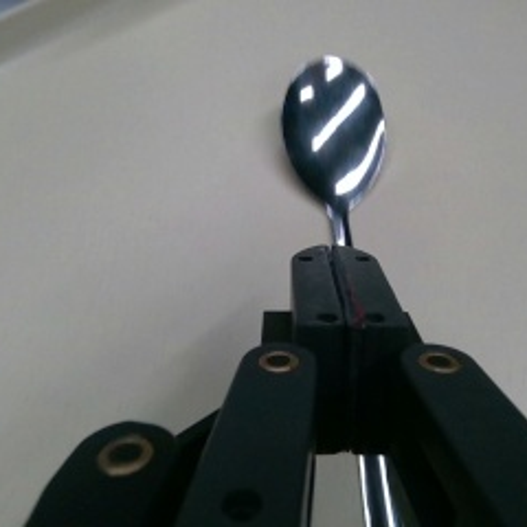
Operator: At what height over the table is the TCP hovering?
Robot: The drop is 27 millimetres.
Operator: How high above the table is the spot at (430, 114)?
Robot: Its height is 0 millimetres.
